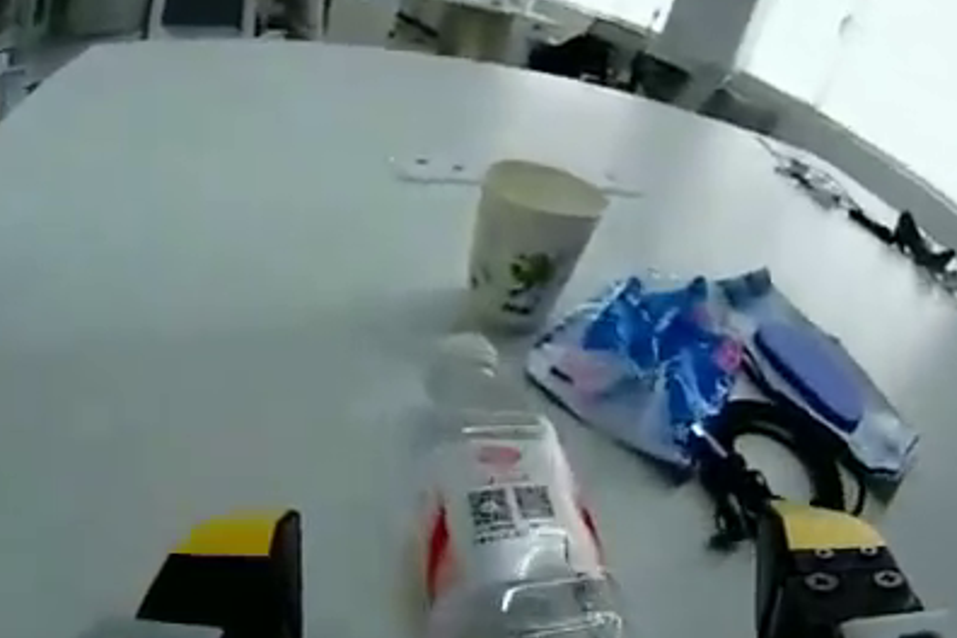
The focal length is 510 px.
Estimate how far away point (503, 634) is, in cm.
11.4
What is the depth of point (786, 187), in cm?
91.9
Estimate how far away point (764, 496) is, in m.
0.22
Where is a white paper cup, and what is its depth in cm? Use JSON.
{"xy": [540, 211], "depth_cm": 24.5}
